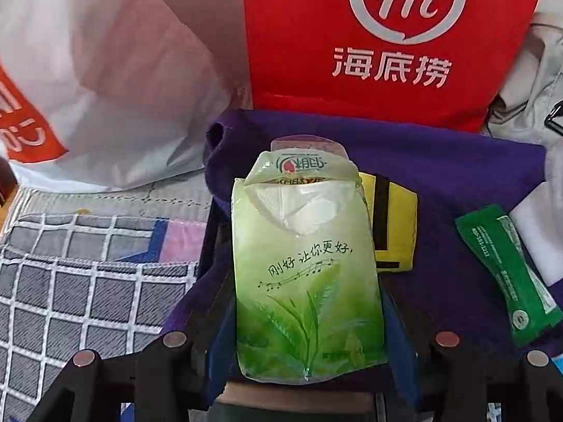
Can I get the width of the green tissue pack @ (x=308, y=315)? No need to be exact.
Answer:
49 millimeters.
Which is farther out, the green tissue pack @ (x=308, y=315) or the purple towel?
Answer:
The purple towel.
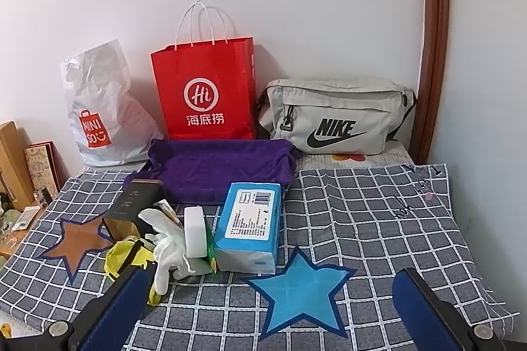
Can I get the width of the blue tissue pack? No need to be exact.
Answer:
95 millimeters.
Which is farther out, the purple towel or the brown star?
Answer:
The purple towel.
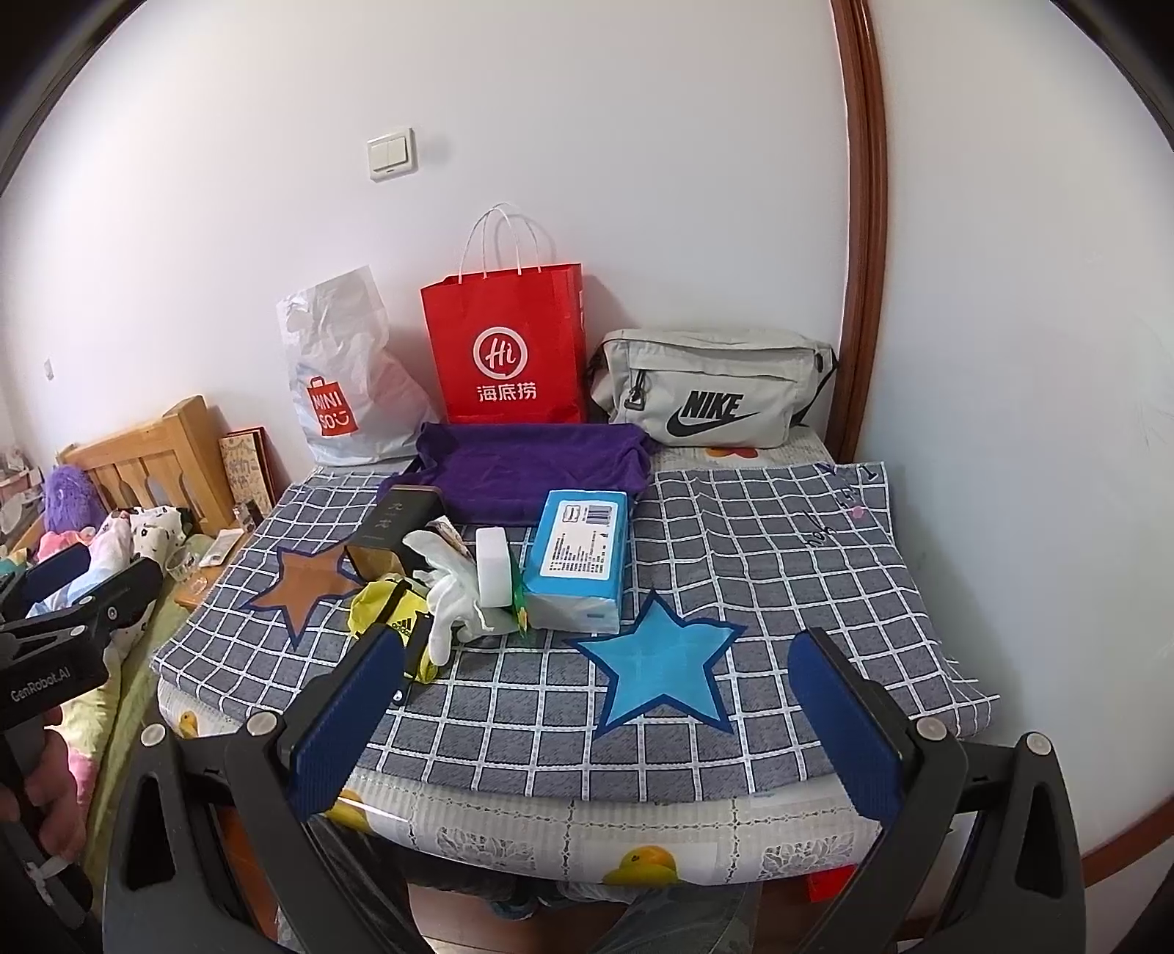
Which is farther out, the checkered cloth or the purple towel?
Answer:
The purple towel.
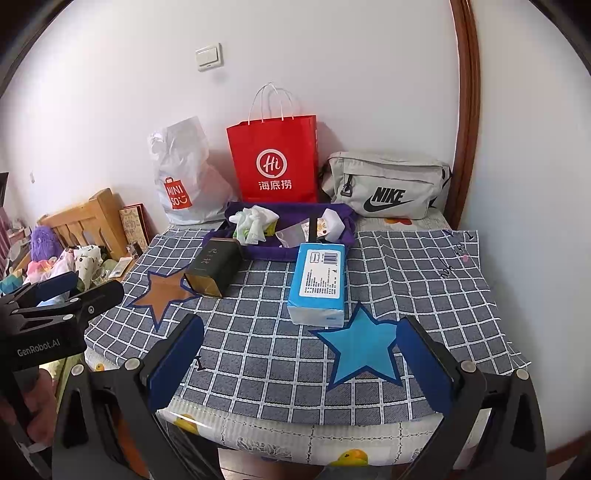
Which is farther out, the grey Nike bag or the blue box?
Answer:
The grey Nike bag.
